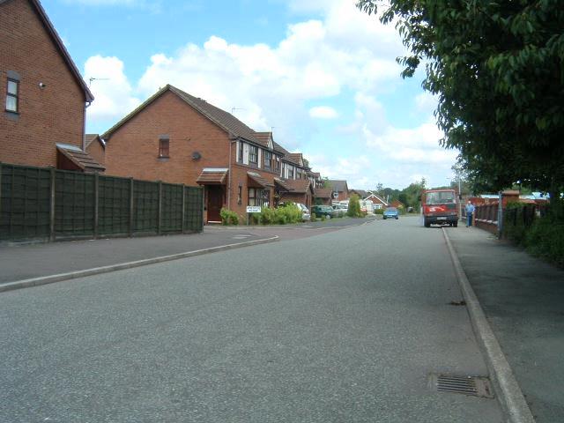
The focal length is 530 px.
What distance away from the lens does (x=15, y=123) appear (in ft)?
61.9

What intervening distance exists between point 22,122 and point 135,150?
19.8 m

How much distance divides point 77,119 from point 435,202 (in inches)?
991

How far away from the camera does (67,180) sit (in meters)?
16.1

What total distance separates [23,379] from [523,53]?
576 centimetres

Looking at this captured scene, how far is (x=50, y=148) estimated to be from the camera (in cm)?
2066

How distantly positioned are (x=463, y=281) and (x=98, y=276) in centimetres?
732

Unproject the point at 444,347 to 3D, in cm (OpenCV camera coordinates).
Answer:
(183, 153, 590)

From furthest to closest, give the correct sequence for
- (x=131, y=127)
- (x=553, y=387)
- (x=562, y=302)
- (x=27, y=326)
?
1. (x=131, y=127)
2. (x=562, y=302)
3. (x=27, y=326)
4. (x=553, y=387)

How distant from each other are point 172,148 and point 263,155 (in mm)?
8671

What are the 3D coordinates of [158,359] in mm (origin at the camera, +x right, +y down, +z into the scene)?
(-1211, 1453, 5141)

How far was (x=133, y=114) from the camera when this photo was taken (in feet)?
126

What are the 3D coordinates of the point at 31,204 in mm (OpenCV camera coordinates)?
(-7015, -210, 14703)

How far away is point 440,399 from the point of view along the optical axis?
14.2 ft

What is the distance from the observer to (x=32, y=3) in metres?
19.5

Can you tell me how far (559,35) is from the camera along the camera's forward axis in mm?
5633

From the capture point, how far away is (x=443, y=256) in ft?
53.0

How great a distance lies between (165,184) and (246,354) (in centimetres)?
1694

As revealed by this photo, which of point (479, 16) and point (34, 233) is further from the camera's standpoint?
point (34, 233)

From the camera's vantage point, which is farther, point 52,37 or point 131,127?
point 131,127

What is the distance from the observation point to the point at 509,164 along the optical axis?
12.1 m

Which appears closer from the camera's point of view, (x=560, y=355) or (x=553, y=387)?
(x=553, y=387)

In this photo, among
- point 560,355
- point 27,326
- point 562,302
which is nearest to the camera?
point 560,355
